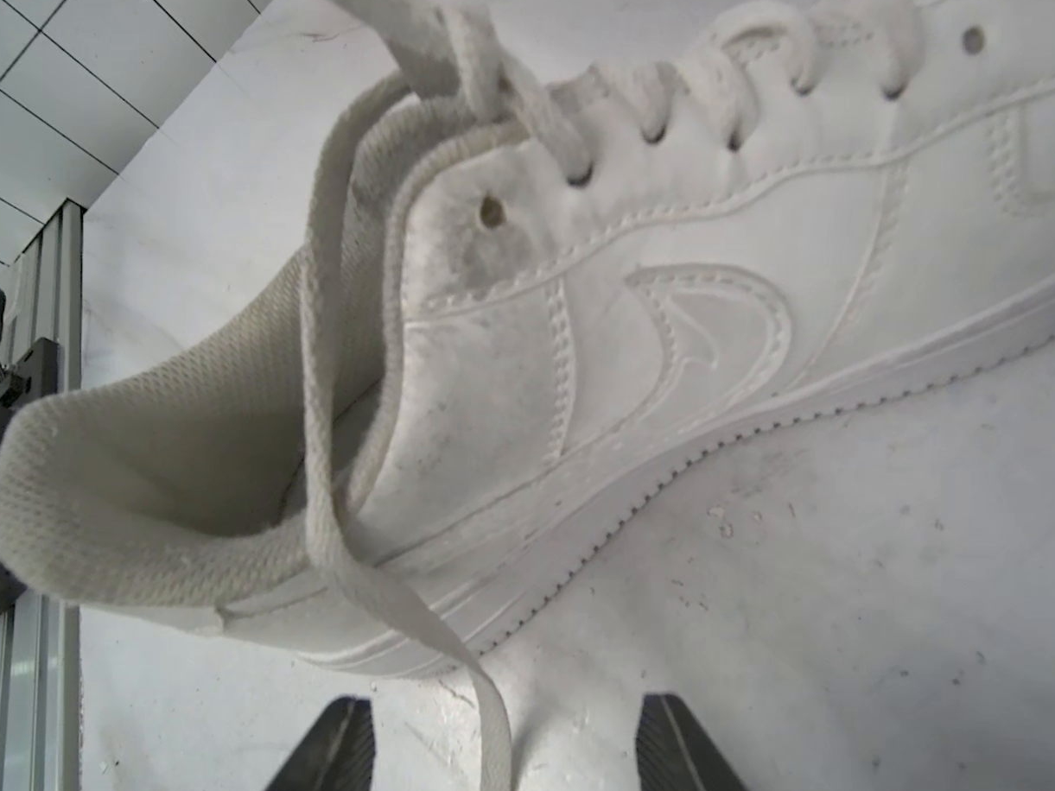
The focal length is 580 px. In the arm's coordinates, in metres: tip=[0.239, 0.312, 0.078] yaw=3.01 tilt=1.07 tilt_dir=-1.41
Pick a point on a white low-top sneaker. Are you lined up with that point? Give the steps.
White low-top sneaker: at (609, 271)
Going straight down, the gripper lands at: (621, 740)
Error right in the picture ~ 0.032 m (measured parallel to the ground, though from here the point appears left of the landing spot)
Error up in the picture ~ 0.058 m
Picture right, in the arm's axes = (cos(yaw), sin(yaw)) = (cos(3.01), sin(3.01)) = (-0.991, 0.131)
Picture up, in the arm's axes = (-sin(yaw), cos(yaw)) = (-0.131, -0.991)
Move = error right * picture right + error up * picture up = 0.032 * (-0.991, 0.131) + 0.058 * (-0.131, -0.991) = (-0.039, -0.053) m
Goal = tip + move = (0.239, 0.312) + (-0.039, -0.053) = (0.200, 0.259) m
Distance to move = sqrt((-0.039)**2 + (-0.053)**2) = 0.066 m
Lined up (within 0.02 m)? 0.066 >= 0.02, so no
